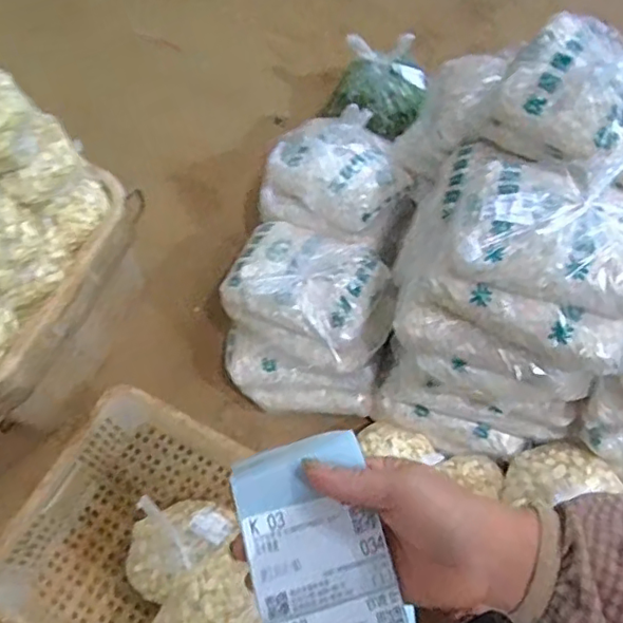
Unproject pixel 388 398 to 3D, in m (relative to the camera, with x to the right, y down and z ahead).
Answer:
(0.140, 0.159, 1.122)

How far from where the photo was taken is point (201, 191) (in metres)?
1.471

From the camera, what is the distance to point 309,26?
1741mm

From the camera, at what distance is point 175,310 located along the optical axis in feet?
4.765

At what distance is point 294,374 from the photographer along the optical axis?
1.143m

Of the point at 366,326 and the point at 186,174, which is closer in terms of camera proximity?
the point at 366,326

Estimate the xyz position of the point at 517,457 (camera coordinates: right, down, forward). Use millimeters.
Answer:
(362, 257, 1076)

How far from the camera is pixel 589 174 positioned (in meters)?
0.825

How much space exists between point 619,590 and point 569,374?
1.930ft

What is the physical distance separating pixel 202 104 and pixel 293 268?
2.451ft

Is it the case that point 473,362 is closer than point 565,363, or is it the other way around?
point 565,363

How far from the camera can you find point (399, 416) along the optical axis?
44.88 inches

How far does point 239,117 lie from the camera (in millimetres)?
1567

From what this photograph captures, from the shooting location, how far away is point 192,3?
178.8 centimetres

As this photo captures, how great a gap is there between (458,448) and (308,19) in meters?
1.263

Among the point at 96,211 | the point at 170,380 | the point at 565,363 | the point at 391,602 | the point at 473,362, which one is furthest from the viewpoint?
the point at 170,380

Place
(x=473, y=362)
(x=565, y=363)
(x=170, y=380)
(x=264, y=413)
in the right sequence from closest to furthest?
(x=565, y=363) → (x=473, y=362) → (x=264, y=413) → (x=170, y=380)

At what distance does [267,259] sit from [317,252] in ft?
0.303

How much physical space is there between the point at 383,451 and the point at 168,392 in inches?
21.04

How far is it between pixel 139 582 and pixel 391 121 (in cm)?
107.6

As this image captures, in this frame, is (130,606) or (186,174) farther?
(186,174)

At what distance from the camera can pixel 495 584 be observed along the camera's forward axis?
299mm

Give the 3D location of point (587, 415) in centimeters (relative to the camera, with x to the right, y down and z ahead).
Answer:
(43.2, 16.3, 96.0)
